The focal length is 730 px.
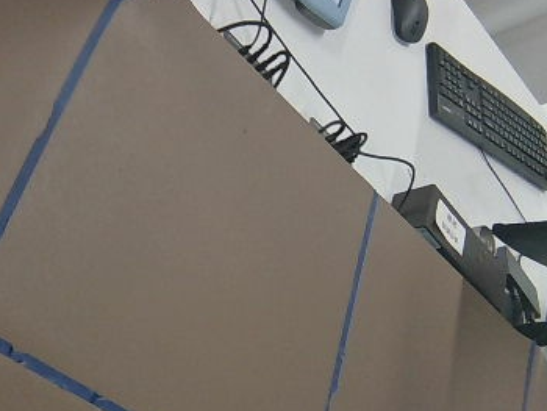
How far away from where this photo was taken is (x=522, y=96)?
5.380ft

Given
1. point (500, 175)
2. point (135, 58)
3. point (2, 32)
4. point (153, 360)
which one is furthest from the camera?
point (500, 175)

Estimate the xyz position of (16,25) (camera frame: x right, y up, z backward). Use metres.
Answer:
(-0.207, 0.145, -0.575)

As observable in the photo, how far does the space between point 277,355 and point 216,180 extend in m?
0.18

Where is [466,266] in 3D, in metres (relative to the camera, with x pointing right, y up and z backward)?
(0.287, -0.092, -1.122)

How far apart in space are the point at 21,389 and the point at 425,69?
3.234ft

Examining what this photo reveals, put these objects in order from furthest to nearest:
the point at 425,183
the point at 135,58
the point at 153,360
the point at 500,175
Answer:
the point at 500,175, the point at 425,183, the point at 135,58, the point at 153,360

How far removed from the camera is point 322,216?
823 millimetres

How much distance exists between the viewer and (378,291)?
34.44 inches

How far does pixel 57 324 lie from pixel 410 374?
48.7 centimetres

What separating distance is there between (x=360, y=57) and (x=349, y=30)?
0.04 m

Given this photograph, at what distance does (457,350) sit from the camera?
3.198 ft

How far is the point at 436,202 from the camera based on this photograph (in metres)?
1.10

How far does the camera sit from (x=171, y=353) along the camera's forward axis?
61.7 centimetres

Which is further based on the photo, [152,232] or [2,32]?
[152,232]

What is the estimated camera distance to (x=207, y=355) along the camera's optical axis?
2.125ft

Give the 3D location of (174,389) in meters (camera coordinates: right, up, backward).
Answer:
(-0.085, -0.158, -0.611)

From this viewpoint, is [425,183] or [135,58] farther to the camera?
[425,183]

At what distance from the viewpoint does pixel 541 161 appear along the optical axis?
1569 millimetres

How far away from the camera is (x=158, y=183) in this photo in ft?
2.14

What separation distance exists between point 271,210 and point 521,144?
0.91 meters

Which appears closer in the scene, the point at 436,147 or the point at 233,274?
the point at 233,274

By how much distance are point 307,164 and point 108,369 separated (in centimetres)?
35.6
